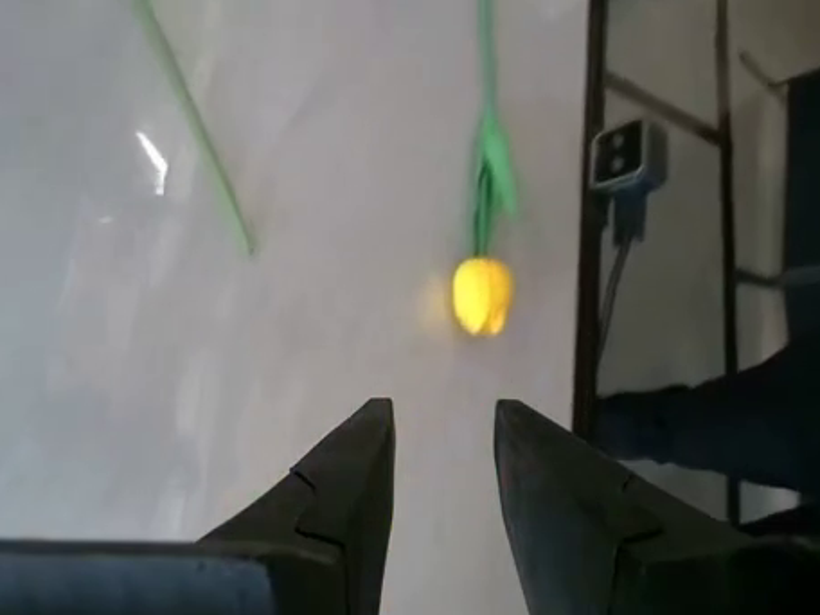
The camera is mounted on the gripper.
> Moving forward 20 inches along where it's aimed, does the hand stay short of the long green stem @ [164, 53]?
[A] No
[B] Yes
A
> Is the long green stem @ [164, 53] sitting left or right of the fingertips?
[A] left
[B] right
A
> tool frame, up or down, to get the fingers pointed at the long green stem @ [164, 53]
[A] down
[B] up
B
